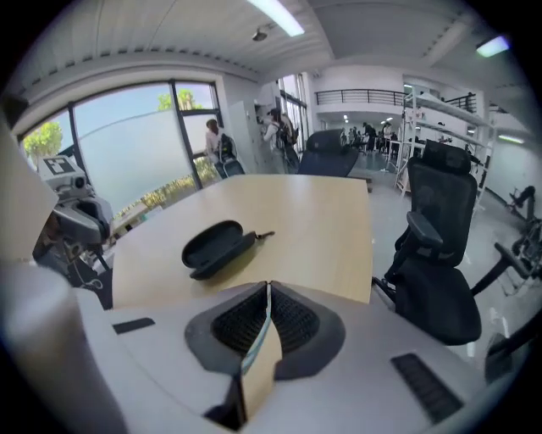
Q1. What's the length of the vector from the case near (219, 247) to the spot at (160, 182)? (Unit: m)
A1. Roughly 2.311 m

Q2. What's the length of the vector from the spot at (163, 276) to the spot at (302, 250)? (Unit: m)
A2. Roughly 0.352 m

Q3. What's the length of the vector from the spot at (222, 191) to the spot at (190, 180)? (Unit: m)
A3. Roughly 1.942 m

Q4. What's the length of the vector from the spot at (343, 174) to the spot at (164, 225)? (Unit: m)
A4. Roughly 0.967 m

